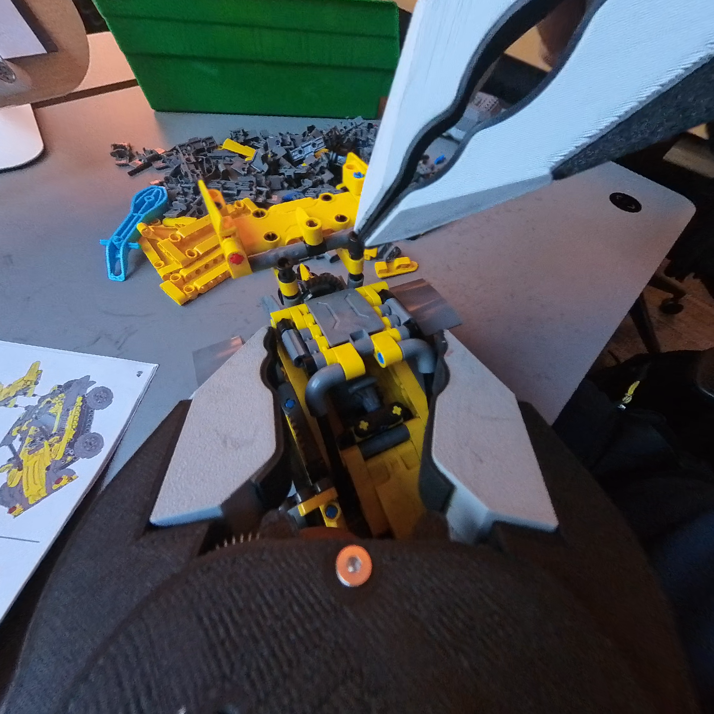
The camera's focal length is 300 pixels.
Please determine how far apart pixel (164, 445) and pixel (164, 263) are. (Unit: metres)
Approximately 0.207 meters.

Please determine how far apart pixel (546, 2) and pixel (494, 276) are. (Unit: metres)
Approximately 0.203 meters.

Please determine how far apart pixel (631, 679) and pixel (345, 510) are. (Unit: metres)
Approximately 0.097 meters.

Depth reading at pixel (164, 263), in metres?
Approximately 0.230 meters.

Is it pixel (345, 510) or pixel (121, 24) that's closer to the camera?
Pixel (345, 510).

